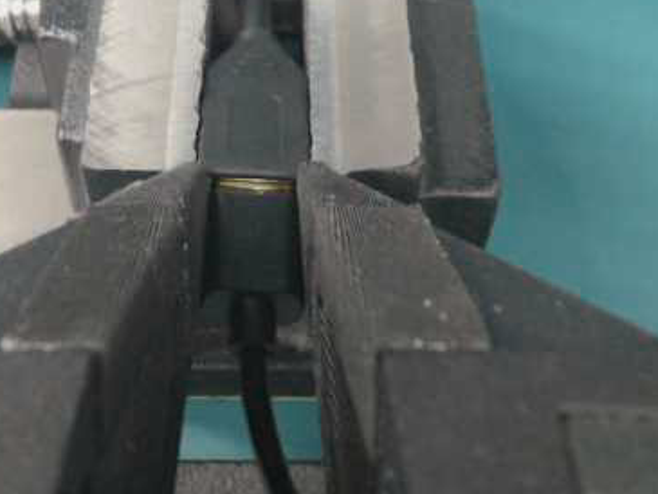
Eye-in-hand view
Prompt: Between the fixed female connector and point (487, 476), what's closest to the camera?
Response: point (487, 476)

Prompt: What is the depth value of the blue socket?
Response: I can't find the blue socket in this picture.

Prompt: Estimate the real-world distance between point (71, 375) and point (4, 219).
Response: 12.8 centimeters

